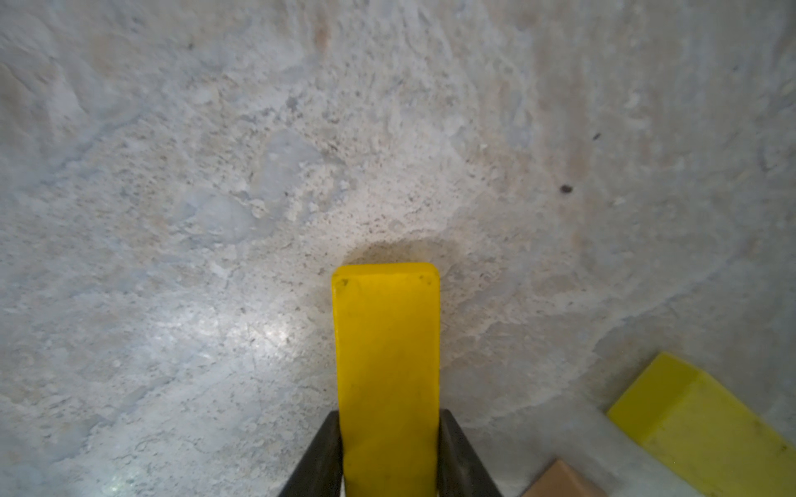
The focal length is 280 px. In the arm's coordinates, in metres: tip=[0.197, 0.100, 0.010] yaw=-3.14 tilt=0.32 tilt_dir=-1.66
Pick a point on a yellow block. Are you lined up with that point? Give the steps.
Yellow block: pixel (402, 356)
Spot straight below the gripper: (387, 422)
Offset right in the image ≈ 0.003 m
Offset up in the image ≈ 0.029 m
Image right, in the arm's axes = (cos(yaw), sin(yaw)) = (cos(-3.14), sin(-3.14)) = (-1.000, -0.002)
Image up, in the arm's axes = (-sin(yaw), cos(yaw)) = (0.002, -1.000)
Move = offset right × image right + offset up × image up = 0.003 × (-1.000, -0.002) + 0.029 × (0.002, -1.000) = (-0.003, -0.029) m
Target = tip + move = (0.197, 0.100) + (-0.003, -0.029) = (0.194, 0.071) m
Distance to move = √((-0.003)² + (-0.029)²) = 0.029 m
Lined up (within 0.02 m)? 0.029 ≥ 0.02, so no
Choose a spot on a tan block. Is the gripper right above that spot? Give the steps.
Tan block: pixel (554, 480)
Spot straight below the gripper: (387, 422)
Offset right in the image ≈ 0.061 m
Offset up in the image ≈ -0.023 m
Image right, in the arm's axes = (cos(yaw), sin(yaw)) = (cos(-3.14), sin(-3.14)) = (-1.000, -0.002)
Image up, in the arm's axes = (-sin(yaw), cos(yaw)) = (0.002, -1.000)
Move = offset right × image right + offset up × image up = 0.061 × (-1.000, -0.002) + (-0.023) × (0.002, -1.000) = (-0.061, 0.023) m
Target = tip + move = (0.197, 0.100) + (-0.061, 0.023) = (0.136, 0.123) m
Distance to move = √((-0.061)² + 0.023²) = 0.065 m
Lined up (within 0.02 m)? 0.065 ≥ 0.02, so no
